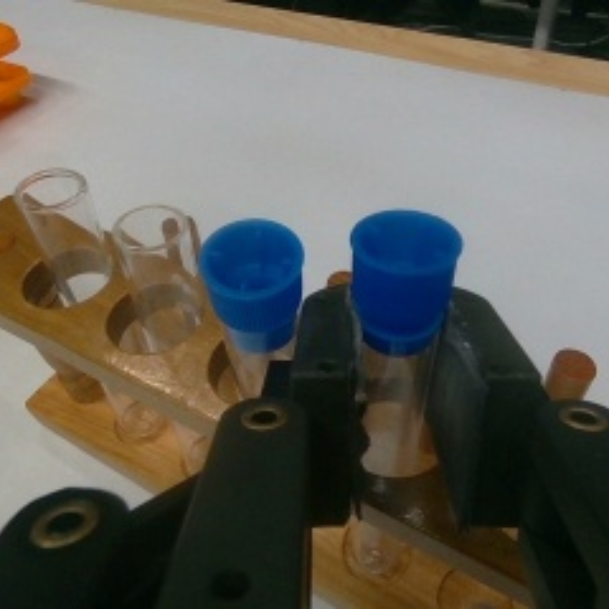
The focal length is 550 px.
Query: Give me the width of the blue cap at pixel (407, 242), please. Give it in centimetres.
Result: approx. 1.3 cm
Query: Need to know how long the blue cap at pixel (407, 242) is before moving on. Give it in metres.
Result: approx. 0.020 m
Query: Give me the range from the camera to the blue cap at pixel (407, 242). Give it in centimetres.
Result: approx. 7.3 cm
